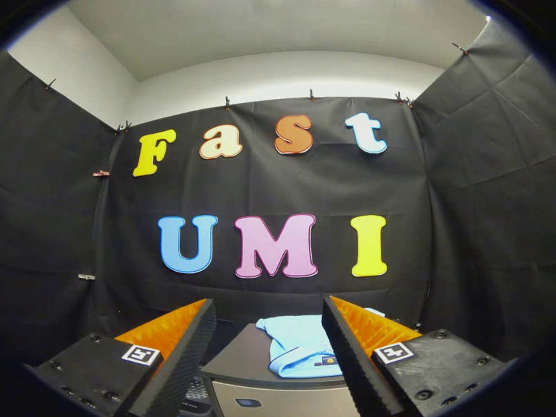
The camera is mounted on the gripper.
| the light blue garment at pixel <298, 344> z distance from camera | 38.1 centimeters. |
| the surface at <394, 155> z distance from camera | 103.7 centimeters. |
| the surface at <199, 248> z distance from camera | 99.1 centimeters. |
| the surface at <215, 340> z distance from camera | 85.2 centimeters. |
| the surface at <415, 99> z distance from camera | 110.9 centimeters. |
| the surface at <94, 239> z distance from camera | 99.3 centimeters. |
